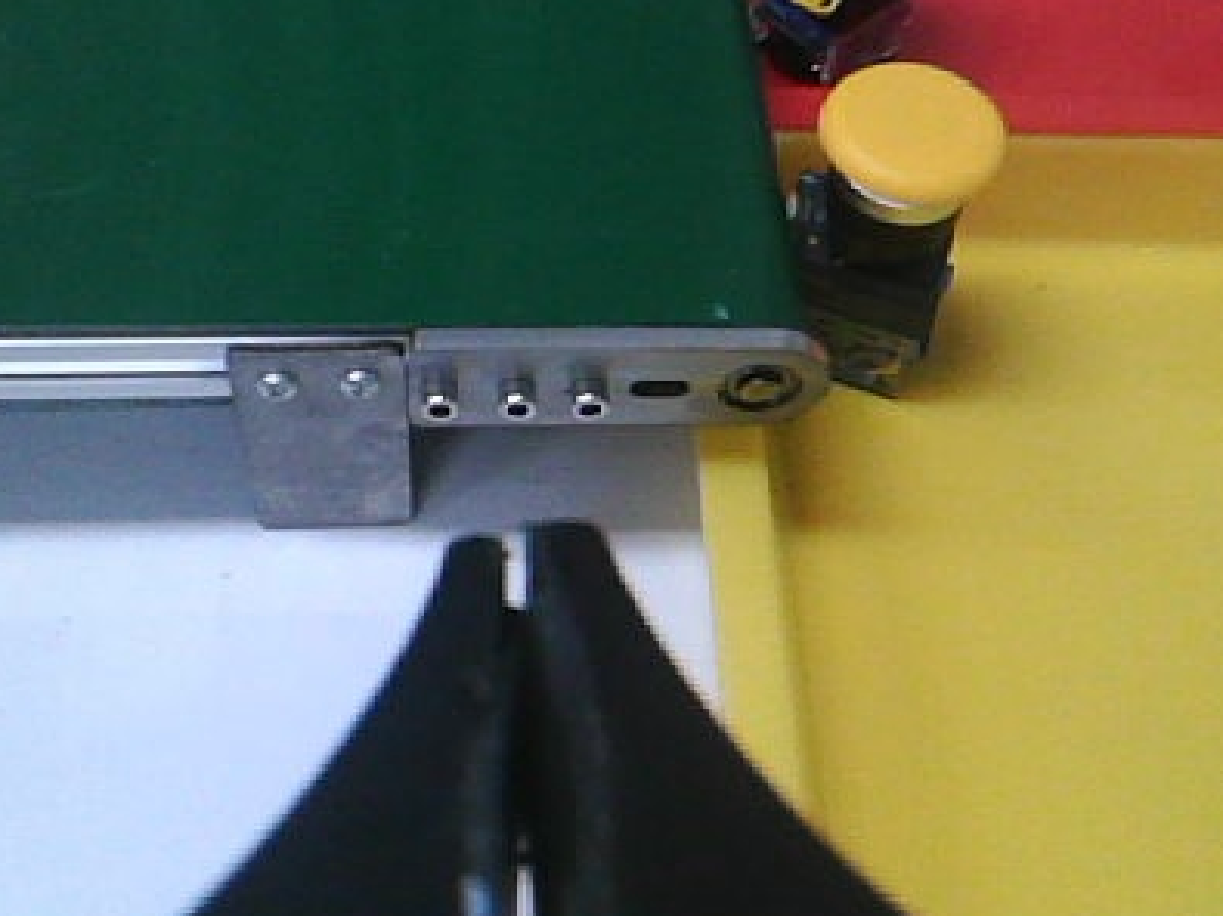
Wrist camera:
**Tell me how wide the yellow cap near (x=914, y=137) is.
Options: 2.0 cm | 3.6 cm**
3.6 cm

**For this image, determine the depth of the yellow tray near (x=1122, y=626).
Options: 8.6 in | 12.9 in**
12.9 in

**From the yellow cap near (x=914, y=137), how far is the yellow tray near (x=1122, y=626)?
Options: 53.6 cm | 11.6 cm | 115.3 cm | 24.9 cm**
11.6 cm

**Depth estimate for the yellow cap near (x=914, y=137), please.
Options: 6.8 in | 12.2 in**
12.2 in

